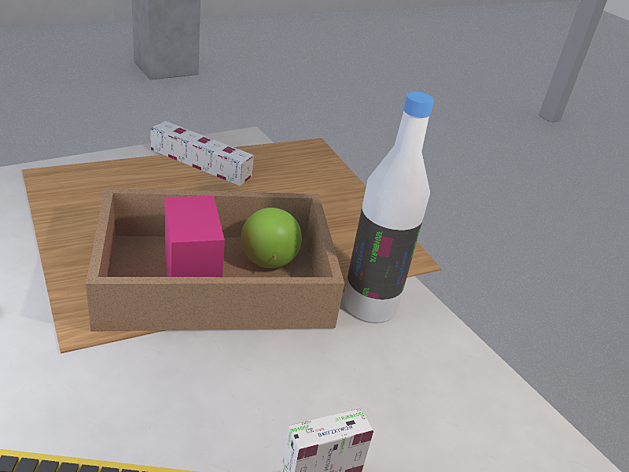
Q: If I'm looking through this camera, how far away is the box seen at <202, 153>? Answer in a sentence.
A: The range from the camera to the box seen at <202, 153> is 107.4 centimetres.
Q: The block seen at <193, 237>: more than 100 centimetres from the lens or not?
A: No.
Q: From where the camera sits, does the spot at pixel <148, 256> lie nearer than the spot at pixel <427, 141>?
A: Yes.
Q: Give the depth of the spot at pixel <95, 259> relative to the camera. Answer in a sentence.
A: By my estimate, the spot at pixel <95, 259> is 76.1 centimetres from the camera.
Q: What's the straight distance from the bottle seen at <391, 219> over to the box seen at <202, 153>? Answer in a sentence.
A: The straight-line distance between the bottle seen at <391, 219> and the box seen at <202, 153> is 44.1 centimetres.
